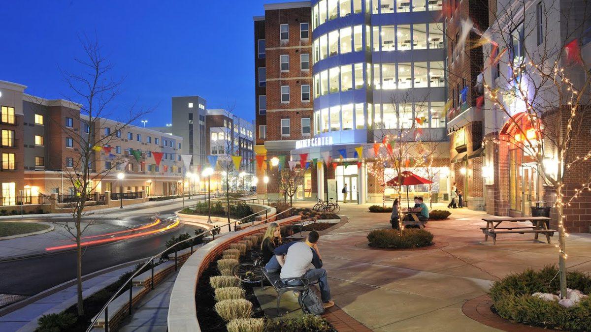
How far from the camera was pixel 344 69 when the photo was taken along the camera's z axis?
133 feet

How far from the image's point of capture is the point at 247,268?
34.0 ft

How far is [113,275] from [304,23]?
41.0 m

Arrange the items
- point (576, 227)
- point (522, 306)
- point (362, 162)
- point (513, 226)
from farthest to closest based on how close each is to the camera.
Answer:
point (362, 162)
point (513, 226)
point (576, 227)
point (522, 306)

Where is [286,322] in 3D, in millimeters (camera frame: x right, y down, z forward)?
(-132, 2266, 6324)

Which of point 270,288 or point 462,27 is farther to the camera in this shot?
point 462,27

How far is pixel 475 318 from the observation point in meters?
6.56

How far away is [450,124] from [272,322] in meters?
32.3

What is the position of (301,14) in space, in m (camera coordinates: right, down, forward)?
(0.69, -16.89, 48.66)

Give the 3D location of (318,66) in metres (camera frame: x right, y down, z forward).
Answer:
(2.28, -9.70, 42.59)

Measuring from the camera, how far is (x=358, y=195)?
3962 cm

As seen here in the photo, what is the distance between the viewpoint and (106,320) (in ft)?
19.7

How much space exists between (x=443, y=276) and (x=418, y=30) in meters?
34.7

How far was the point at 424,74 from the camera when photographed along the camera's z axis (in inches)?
1566

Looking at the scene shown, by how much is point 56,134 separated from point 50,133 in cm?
113

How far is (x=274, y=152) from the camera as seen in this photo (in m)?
48.0

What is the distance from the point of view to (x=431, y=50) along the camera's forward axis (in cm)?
3950

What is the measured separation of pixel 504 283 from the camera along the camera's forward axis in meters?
7.21

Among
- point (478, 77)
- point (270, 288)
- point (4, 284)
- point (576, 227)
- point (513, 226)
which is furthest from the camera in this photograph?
point (478, 77)

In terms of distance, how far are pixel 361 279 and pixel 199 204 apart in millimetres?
27991

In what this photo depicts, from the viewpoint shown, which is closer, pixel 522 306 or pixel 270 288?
pixel 522 306

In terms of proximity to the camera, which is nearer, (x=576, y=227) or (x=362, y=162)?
(x=576, y=227)

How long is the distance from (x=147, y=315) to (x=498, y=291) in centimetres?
600
